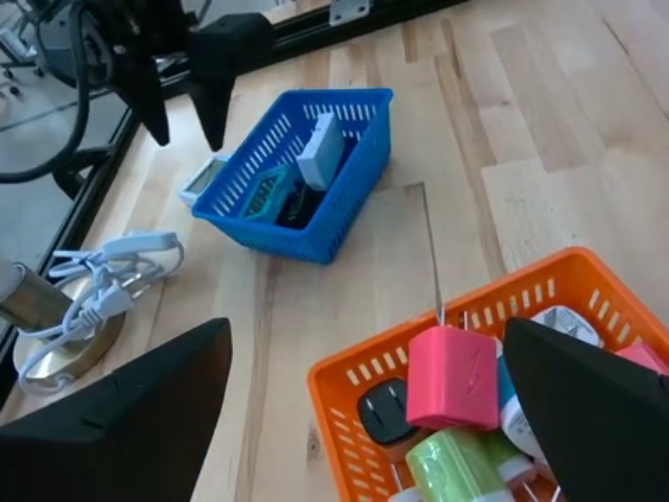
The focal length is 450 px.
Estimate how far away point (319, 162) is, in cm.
34.6
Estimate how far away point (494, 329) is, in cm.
23.7
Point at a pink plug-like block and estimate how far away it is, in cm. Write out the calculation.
Location: (452, 371)
Endpoints: (452, 328), (452, 426)
Span in pixels = 426 - 328 = 98 px
Physical span: about 4.0 cm
Distance = focal length * physical span / span in pixels = 450 * 4.0 / 98 = 18.4 cm
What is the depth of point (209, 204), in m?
0.353
